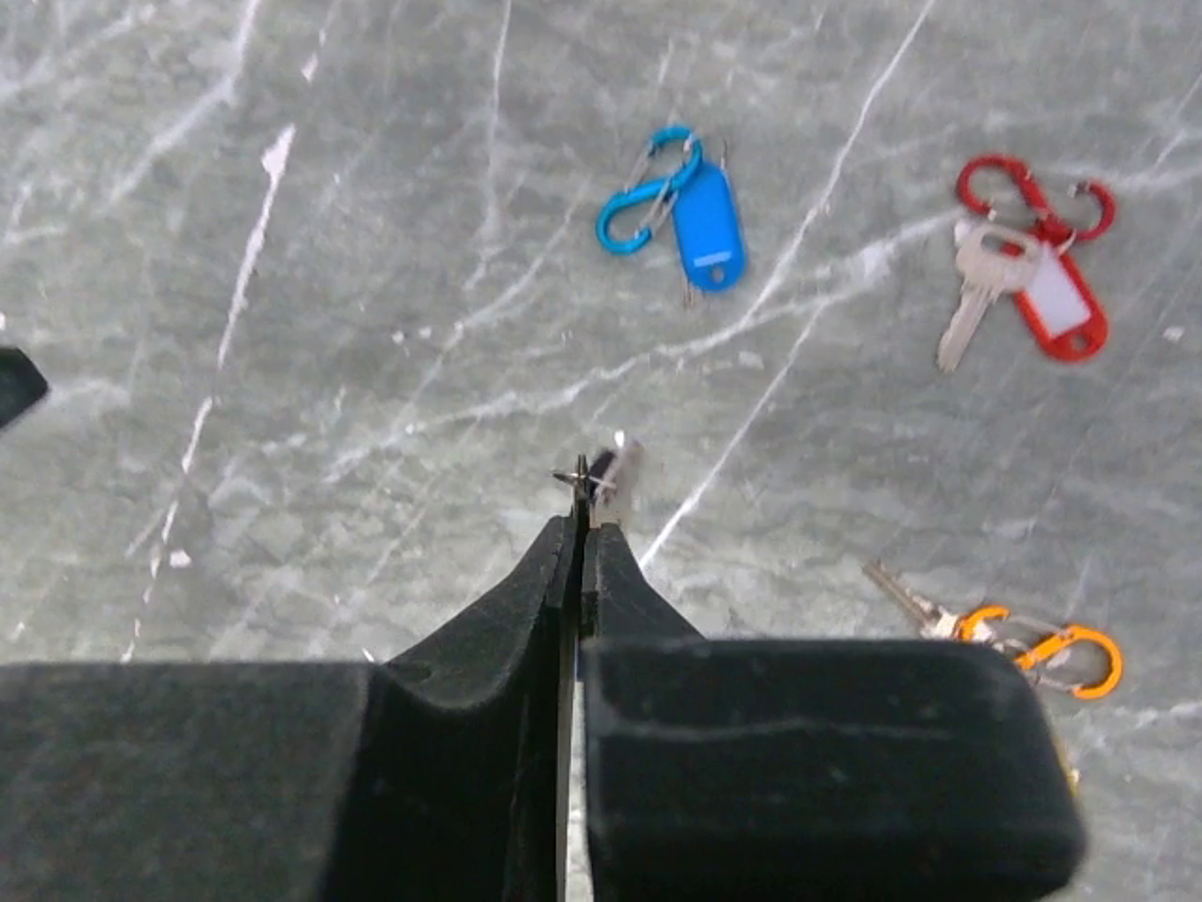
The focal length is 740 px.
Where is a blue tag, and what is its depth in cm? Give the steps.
Pixel: (707, 230)
Opposite edges: (696, 173), (719, 289)
Size in pixels = sqrt((719 - 696)^2 + (289 - 173)^2) = 118 px
True size: about 4.3 cm
Distance from the camera = focal length * true size / size in pixels = 740 * 4.3 / 118 = 27.0 cm
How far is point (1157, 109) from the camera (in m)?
0.254
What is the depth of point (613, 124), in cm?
27.7
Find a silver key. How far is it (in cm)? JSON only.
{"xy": [990, 271], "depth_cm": 25.3}
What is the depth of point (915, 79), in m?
0.264
